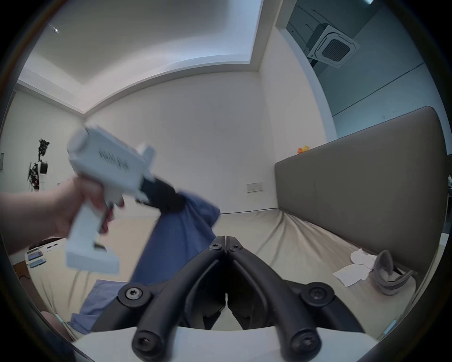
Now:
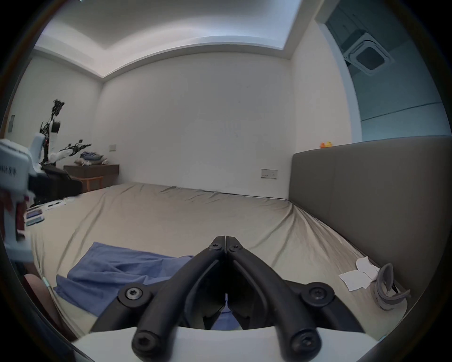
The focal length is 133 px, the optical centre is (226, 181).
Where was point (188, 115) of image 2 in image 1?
[168, 144]
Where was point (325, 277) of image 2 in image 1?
[319, 277]
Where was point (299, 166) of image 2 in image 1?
[282, 174]
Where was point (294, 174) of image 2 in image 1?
[279, 183]
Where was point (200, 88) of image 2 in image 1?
[176, 115]
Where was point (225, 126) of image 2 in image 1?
[205, 149]
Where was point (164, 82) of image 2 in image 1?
[141, 113]
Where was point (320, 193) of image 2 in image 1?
[305, 197]
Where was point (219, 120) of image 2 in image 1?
[198, 144]
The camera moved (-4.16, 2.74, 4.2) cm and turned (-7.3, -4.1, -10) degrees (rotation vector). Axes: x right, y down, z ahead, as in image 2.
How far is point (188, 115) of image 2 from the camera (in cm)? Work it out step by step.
Match in image 1: (168, 144)
Lens distortion: too large to triangulate
Depth by eye ≈ 137.0 cm
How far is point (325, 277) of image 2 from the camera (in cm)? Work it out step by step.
Match in image 1: (319, 277)
Lens distortion: too large to triangulate
Depth by eye ≈ 27.8 cm
